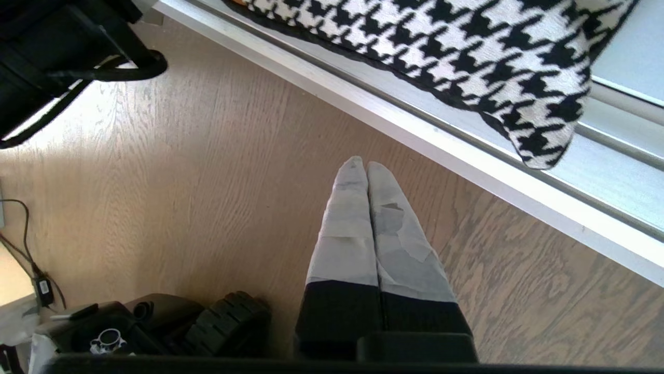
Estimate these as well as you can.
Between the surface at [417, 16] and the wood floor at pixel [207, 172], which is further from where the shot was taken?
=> The wood floor at pixel [207, 172].
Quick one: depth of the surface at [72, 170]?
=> Roughly 81.0 centimeters from the viewpoint.
